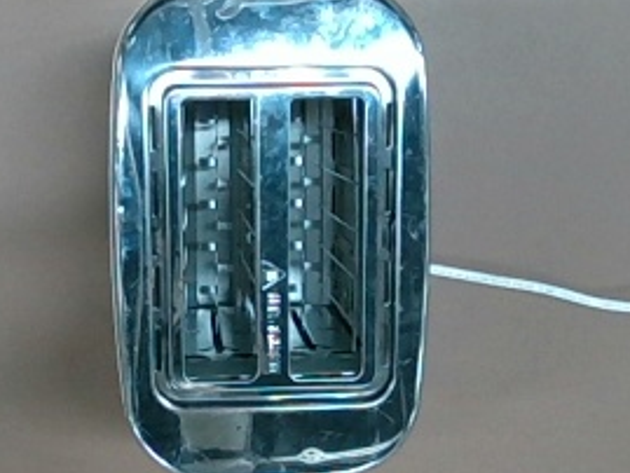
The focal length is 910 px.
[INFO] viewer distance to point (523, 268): 649 mm.
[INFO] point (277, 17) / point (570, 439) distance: 407 mm.
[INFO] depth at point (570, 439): 675 mm.
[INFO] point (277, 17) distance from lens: 421 mm.
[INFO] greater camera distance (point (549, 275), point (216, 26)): Point (549, 275).
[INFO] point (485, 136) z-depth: 630 mm.
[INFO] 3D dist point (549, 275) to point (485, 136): 108 mm.
